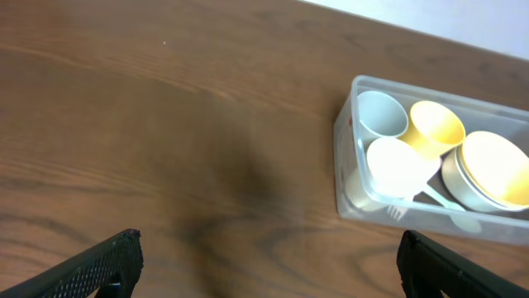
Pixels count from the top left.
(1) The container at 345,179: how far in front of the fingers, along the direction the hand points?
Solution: 22.3 centimeters
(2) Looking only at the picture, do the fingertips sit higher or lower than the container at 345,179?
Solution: lower
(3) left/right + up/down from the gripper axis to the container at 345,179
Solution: right 9.8 centimeters, down 11.1 centimeters
